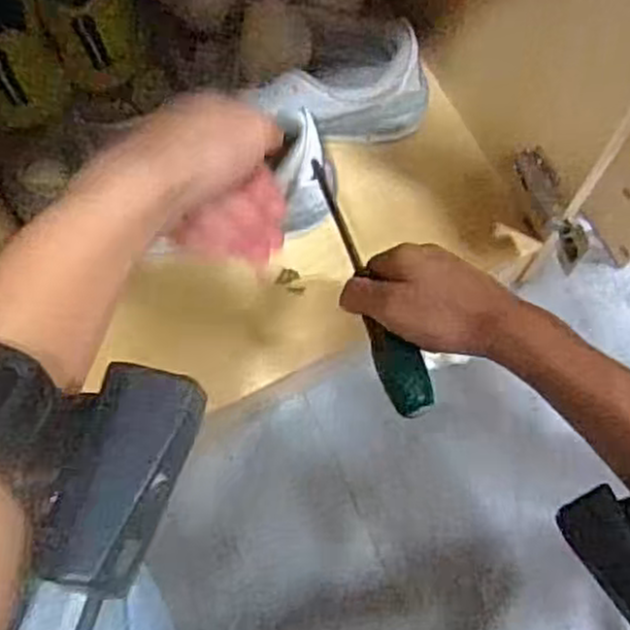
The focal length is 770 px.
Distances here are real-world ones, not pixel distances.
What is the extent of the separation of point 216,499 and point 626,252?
0.434 m

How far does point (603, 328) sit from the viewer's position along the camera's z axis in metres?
0.724

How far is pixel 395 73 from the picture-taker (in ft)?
1.917

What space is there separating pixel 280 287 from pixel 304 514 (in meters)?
0.199

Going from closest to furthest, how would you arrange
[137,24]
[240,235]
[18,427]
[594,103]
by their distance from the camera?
[18,427]
[240,235]
[594,103]
[137,24]

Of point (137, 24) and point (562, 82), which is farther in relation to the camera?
point (137, 24)

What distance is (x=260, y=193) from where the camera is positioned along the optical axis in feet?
1.399

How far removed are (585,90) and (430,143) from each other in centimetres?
19.2

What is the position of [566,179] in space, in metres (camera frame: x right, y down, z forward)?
(0.188, -0.101, 0.552)

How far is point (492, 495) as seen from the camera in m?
0.686

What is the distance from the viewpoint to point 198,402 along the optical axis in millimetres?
280

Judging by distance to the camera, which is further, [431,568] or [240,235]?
[431,568]

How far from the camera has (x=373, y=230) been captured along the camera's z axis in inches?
25.70

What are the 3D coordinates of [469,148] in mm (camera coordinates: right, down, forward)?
(134, -145, 649)

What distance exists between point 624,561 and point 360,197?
37.4 cm

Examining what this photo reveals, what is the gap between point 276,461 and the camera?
692mm

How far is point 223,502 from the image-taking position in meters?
0.681

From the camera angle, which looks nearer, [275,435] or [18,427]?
[18,427]

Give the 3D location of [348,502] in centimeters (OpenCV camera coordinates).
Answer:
(3.0, 16.0, 68.4)

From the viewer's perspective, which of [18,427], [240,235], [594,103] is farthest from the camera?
[594,103]

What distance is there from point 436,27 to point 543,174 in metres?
0.173

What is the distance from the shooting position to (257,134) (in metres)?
0.360

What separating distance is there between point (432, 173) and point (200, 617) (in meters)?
0.413
